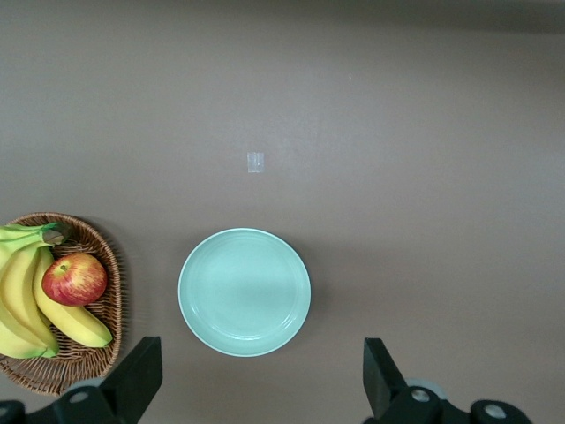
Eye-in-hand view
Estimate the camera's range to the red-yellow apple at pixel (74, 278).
463 millimetres
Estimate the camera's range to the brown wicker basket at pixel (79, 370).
532 millimetres
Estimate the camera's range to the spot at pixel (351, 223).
520 millimetres
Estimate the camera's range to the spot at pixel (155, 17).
500 millimetres
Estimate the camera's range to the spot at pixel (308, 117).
507 millimetres
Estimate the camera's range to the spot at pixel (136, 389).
124 millimetres
